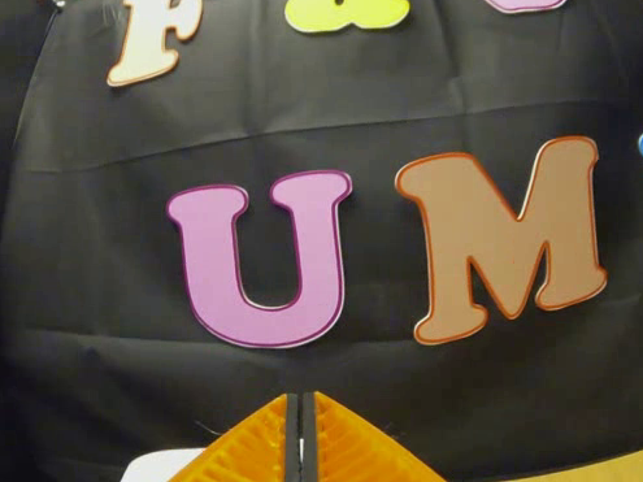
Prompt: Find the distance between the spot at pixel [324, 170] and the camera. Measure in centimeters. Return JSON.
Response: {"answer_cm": 60.2}

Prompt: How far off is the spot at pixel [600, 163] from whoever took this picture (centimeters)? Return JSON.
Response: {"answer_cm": 51.6}

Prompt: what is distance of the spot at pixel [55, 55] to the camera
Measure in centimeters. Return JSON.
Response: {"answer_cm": 74.2}

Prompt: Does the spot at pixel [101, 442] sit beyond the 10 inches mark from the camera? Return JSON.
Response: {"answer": true}

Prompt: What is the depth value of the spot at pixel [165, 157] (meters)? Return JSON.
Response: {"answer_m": 0.667}

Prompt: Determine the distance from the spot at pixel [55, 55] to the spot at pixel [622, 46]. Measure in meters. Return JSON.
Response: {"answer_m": 1.214}

